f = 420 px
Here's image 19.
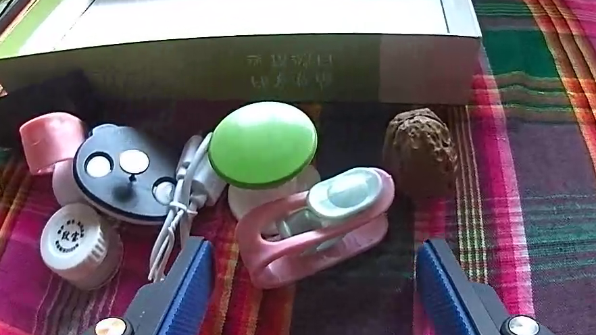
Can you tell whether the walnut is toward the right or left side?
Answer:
right
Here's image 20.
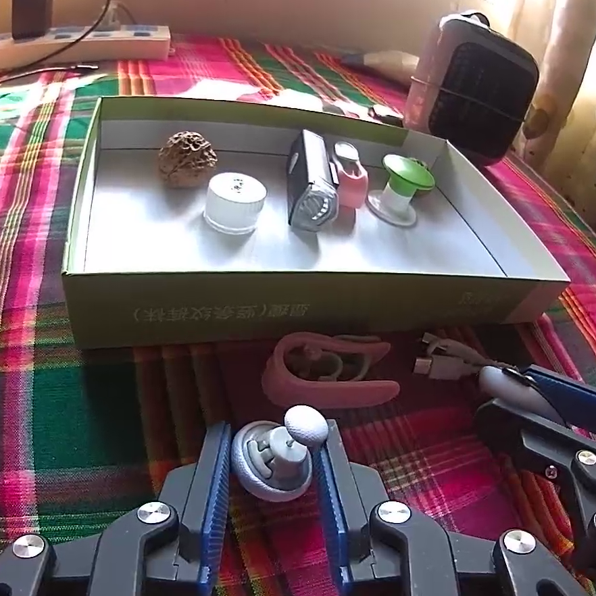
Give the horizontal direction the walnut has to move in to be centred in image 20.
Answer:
right
